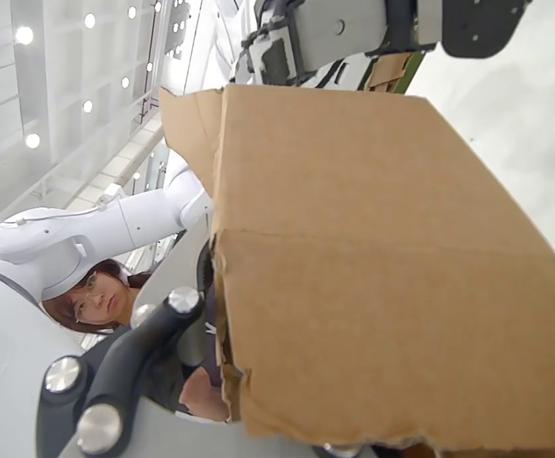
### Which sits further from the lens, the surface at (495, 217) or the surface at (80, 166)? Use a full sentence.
Comparing how far the surface at (80, 166) and the surface at (495, 217) are from the camera, the farther is the surface at (80, 166).

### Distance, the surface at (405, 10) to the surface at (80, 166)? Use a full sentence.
distance from the surface at (405, 10) to the surface at (80, 166) is roughly 239.6 inches

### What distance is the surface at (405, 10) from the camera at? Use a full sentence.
From the lens, the surface at (405, 10) is about 7.2 inches away.

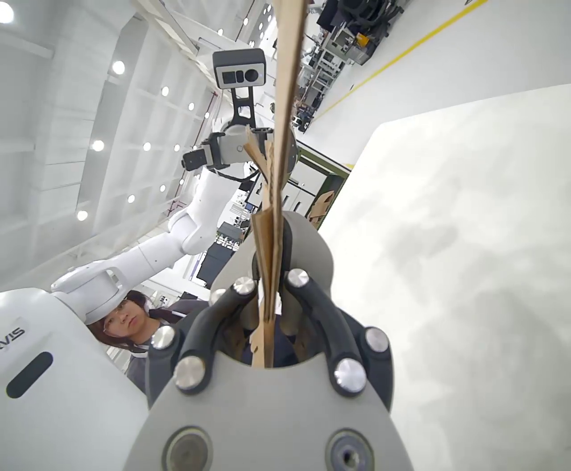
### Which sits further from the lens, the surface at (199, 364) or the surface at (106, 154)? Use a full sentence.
Comparing how far the surface at (106, 154) and the surface at (199, 364) are from the camera, the farther is the surface at (106, 154).

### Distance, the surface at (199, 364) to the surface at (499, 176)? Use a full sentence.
distance from the surface at (199, 364) to the surface at (499, 176) is roughly 13.9 inches

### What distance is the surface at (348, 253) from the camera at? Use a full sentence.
From the lens, the surface at (348, 253) is about 19.8 inches away.

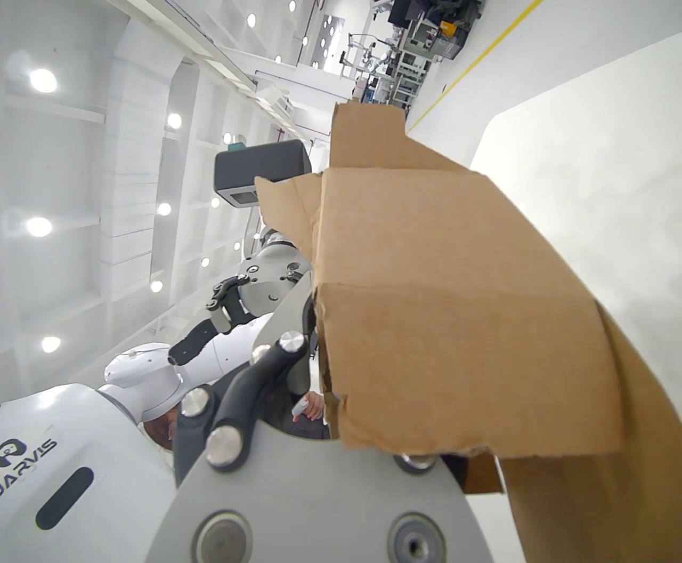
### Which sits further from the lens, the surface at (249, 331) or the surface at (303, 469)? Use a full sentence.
Comparing how far the surface at (303, 469) and the surface at (249, 331) are from the camera, the farther is the surface at (249, 331).

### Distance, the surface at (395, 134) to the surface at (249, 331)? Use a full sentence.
distance from the surface at (395, 134) to the surface at (249, 331) is roughly 20.4 inches

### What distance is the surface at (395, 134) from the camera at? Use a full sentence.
From the lens, the surface at (395, 134) is about 4.9 inches away.

